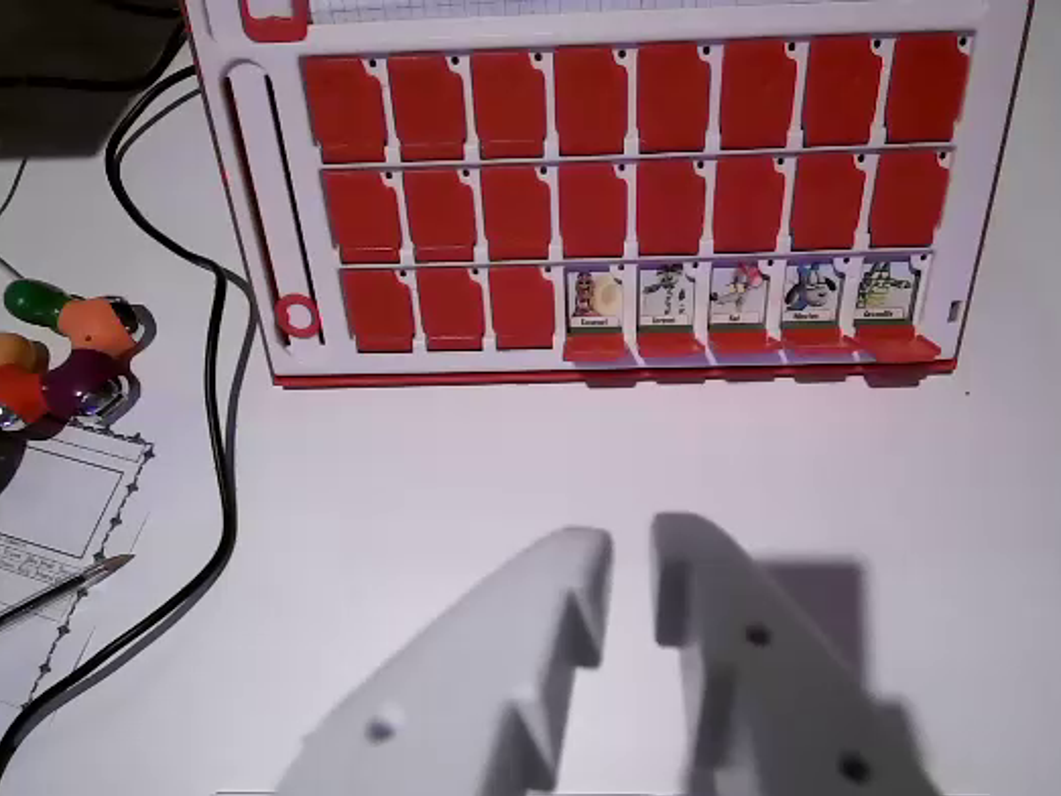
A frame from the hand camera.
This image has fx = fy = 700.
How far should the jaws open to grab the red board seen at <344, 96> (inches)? 1.1 inches
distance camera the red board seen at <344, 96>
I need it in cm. 26.9 centimetres
